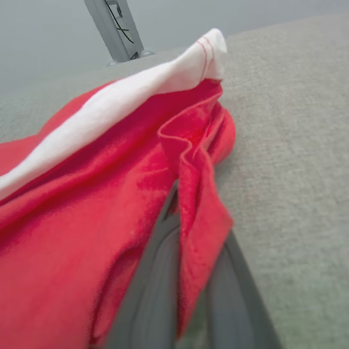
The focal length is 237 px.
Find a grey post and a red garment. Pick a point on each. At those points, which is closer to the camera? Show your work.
Grey post: at (114, 24), depth ≈ 49.9 cm
Red garment: at (32, 233), depth ≈ 11.1 cm
Depths: 11.1 < 49.9
Closer to the camera: red garment
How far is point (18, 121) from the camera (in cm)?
20.3
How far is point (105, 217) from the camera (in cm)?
10.9
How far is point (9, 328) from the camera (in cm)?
8.5
